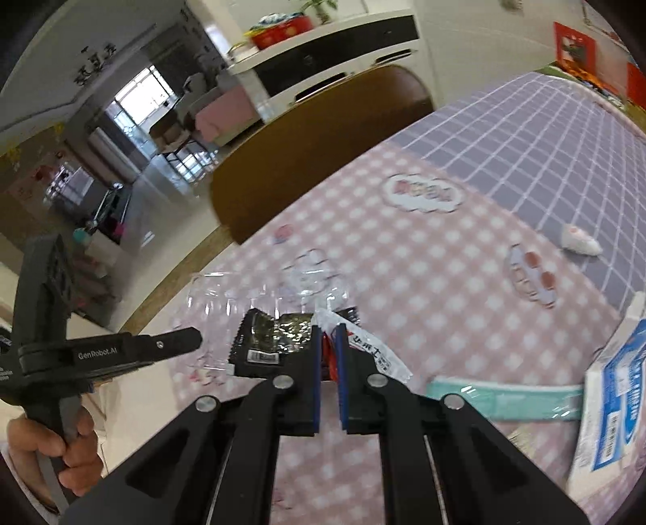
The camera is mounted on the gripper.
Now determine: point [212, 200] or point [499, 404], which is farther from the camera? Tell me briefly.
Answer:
Point [212, 200], I'd say.
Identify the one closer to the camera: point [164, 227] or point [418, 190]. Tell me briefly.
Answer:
Point [418, 190] is closest.
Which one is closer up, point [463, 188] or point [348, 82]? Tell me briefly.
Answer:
Point [463, 188], it seems.
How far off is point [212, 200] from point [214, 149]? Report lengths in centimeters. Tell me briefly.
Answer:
Best guess: 285.1cm.
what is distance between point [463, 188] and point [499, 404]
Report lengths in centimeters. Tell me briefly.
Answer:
I'd say 22.0cm.
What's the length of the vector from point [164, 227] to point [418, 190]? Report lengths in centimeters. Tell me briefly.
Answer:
About 247.1cm, straight-line.
